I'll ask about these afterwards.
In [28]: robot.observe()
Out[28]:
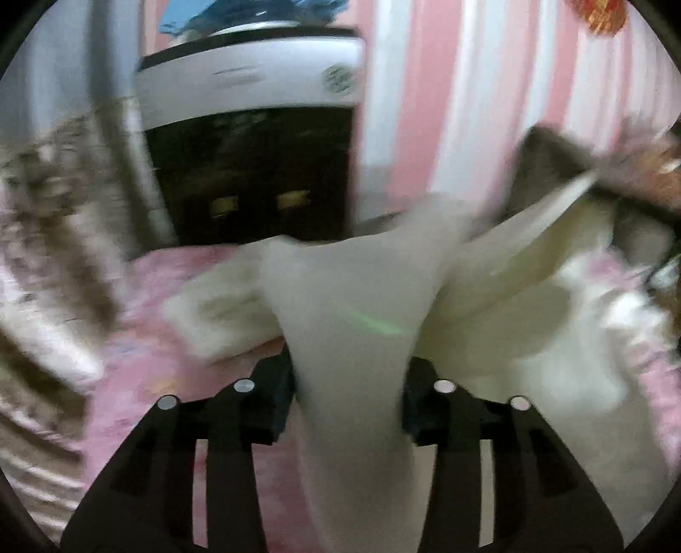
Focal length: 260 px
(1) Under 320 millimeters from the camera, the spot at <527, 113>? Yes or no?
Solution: no
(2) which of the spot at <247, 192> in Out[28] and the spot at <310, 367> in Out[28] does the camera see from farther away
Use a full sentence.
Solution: Measured from the camera, the farther of the spot at <247, 192> in Out[28] and the spot at <310, 367> in Out[28] is the spot at <247, 192> in Out[28].
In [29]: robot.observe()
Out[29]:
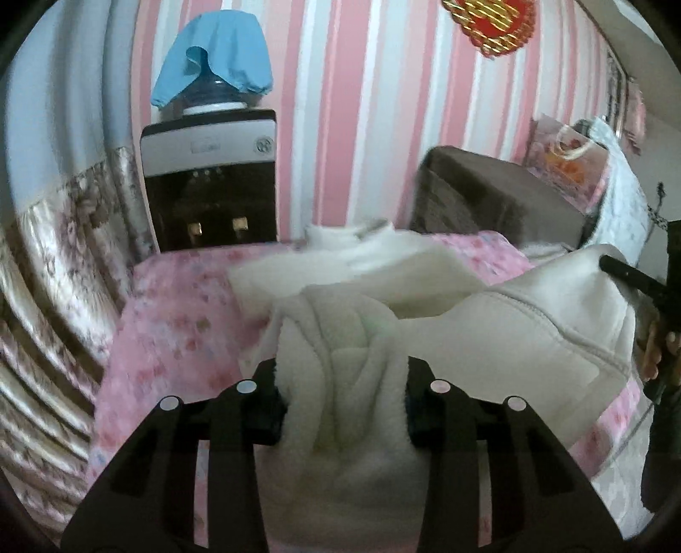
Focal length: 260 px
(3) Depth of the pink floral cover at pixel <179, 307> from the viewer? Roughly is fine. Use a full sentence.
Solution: The z-distance from the camera to the pink floral cover at pixel <179, 307> is 407 millimeters.
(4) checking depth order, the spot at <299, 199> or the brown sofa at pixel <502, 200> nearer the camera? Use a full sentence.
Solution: The nearer to the camera, of the spot at <299, 199> and the brown sofa at pixel <502, 200>, is the brown sofa at pixel <502, 200>.
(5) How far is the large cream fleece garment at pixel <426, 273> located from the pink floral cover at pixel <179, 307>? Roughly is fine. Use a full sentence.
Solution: Between the large cream fleece garment at pixel <426, 273> and the pink floral cover at pixel <179, 307>, the distance is 448 millimeters.
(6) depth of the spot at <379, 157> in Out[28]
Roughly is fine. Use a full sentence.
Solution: The spot at <379, 157> in Out[28] has a depth from the camera of 711 millimeters.
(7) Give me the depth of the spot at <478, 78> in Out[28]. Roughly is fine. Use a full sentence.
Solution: The spot at <478, 78> in Out[28] lies at roughly 525 millimeters from the camera.
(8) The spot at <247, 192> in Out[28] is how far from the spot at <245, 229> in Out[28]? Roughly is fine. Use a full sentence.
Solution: The 3D distance between the spot at <245, 229> in Out[28] and the spot at <247, 192> in Out[28] comes to 98 millimeters.
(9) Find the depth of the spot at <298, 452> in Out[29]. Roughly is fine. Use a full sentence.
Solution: The estimated depth of the spot at <298, 452> in Out[29] from the camera is 70 millimeters.
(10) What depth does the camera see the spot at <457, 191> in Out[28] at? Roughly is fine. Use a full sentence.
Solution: Along the camera's viewing axis, the spot at <457, 191> in Out[28] is 810 millimeters out.
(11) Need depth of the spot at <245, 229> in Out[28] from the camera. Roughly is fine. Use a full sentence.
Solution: The image puts the spot at <245, 229> in Out[28] at a depth of 510 millimeters.
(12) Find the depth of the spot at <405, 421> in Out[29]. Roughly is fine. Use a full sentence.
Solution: The distance from the camera to the spot at <405, 421> in Out[29] is 75 millimeters.
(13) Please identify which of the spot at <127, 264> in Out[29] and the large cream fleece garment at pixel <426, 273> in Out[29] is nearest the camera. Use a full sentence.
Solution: Out of the spot at <127, 264> in Out[29] and the large cream fleece garment at pixel <426, 273> in Out[29], closest to the camera is the large cream fleece garment at pixel <426, 273> in Out[29].
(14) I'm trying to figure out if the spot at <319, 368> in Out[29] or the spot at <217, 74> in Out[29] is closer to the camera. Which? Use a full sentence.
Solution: Comparing how far the spot at <319, 368> in Out[29] and the spot at <217, 74> in Out[29] are from the camera, the nearer is the spot at <319, 368> in Out[29].
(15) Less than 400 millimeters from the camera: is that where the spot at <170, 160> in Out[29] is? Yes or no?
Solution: no
